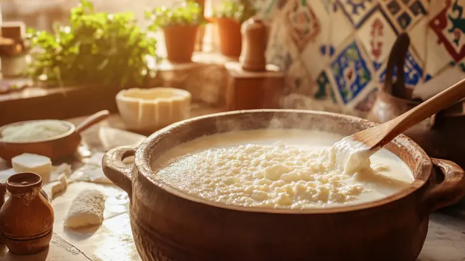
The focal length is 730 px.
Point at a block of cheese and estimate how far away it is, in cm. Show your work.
Pixel: (86, 210)
Opposite edges: (68, 227), (103, 194)
Apparent size = sqrt((103 - 68)^2 + (227 - 194)^2) = 48 px
Physical size: about 5.8 cm
Distance from the camera = focal length * physical size / apparent size = 730 * 5.8 / 48 = 88.2 cm
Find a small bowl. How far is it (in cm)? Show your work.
Pixel: (152, 107)
Opposite edges: (118, 110), (190, 104)
Apparent size = sqrt((190 - 118)^2 + (110 - 104)^2) = 72 px
Physical size: about 11.6 cm
Distance from the camera = focal length * physical size / apparent size = 730 * 11.6 / 72 = 117.6 cm
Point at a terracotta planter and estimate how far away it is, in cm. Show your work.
Pixel: (229, 36)
Opposite edges: (225, 18), (234, 57)
Apparent size = sqrt((234 - 225)^2 + (57 - 18)^2) = 40 px
Physical size: about 8.1 cm
Distance from the camera = focal length * physical size / apparent size = 730 * 8.1 / 40 = 147.8 cm
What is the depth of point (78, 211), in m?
0.875
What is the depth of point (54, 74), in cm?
127.0
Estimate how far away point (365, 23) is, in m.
1.199
